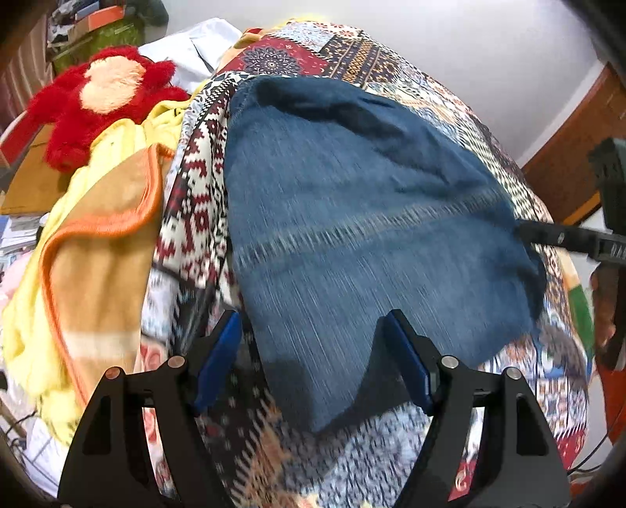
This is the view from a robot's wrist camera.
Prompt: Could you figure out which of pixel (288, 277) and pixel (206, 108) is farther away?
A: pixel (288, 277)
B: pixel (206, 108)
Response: B: pixel (206, 108)

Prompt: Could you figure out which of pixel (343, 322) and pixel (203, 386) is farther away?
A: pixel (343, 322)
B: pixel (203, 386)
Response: A: pixel (343, 322)

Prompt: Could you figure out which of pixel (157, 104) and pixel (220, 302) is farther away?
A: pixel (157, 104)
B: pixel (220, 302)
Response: A: pixel (157, 104)

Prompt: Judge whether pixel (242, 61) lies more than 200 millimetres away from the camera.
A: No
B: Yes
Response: B: Yes

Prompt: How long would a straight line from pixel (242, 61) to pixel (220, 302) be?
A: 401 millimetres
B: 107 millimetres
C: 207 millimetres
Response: A: 401 millimetres

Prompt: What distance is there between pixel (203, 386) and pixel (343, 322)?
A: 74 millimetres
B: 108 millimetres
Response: A: 74 millimetres

